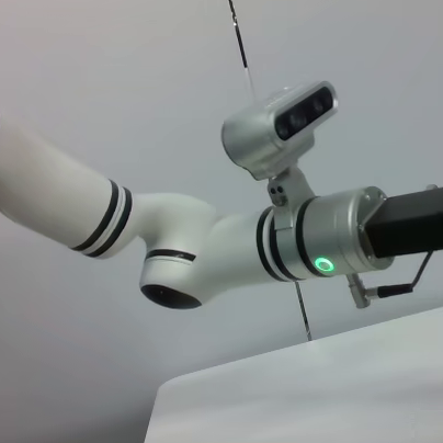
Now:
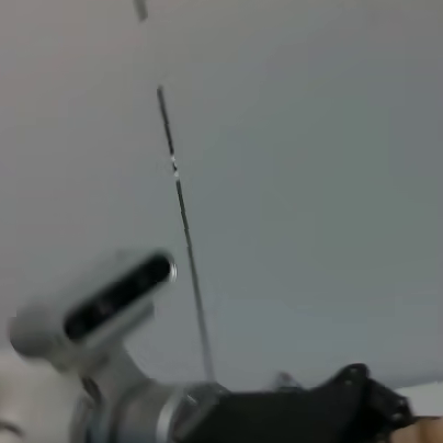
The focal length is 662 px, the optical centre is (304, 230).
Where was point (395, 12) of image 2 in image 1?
out of view
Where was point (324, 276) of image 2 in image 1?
hidden
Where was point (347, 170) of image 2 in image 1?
[411, 99]
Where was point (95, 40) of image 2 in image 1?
[182, 6]
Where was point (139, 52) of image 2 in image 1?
[220, 12]
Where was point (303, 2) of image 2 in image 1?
out of view
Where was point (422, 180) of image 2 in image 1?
out of view
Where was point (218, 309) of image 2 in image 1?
hidden
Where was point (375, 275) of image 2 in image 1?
out of view
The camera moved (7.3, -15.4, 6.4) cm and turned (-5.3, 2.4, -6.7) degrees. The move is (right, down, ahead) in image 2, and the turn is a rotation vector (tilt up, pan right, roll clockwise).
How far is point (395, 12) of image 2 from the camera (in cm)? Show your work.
Match in image 1: out of view, so can't triangulate
Estimated depth ≈ 70.0 cm
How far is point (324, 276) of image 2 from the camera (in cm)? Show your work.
Match in image 1: hidden, so can't triangulate
Estimated depth ≈ 76.6 cm
